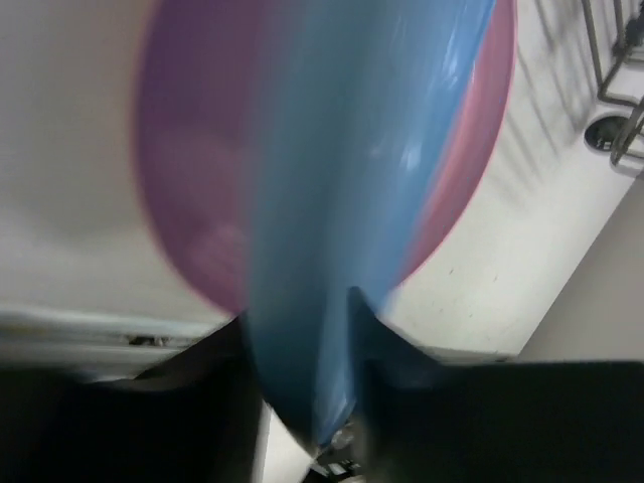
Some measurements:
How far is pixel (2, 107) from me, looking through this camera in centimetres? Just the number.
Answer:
11.6
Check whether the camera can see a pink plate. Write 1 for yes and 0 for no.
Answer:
1
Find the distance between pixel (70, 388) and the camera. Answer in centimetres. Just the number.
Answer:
3.4
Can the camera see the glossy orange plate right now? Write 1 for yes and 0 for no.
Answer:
0
